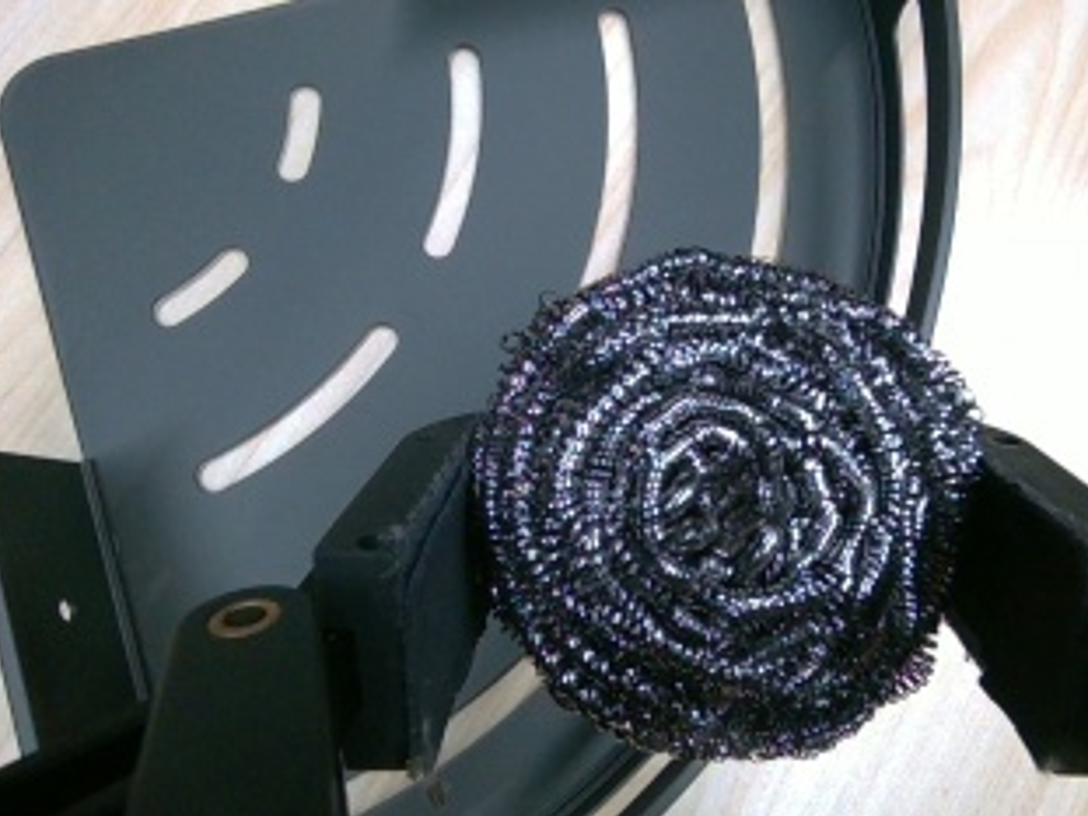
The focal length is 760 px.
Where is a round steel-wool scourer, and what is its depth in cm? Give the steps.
Location: (729, 450)
Endpoints: (655, 751), (771, 267)
Size in the image = √((771 - 655)² + (751 - 267)²) = 498 px
True size ≈ 5.4 cm
Depth = focal length · true size / size in the image = 760 · 5.4 / 498 = 8.2 cm
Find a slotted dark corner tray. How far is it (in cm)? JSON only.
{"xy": [141, 120], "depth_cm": 18.7}
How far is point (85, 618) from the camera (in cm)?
15.8
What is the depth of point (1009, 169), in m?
0.210
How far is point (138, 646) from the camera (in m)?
0.170
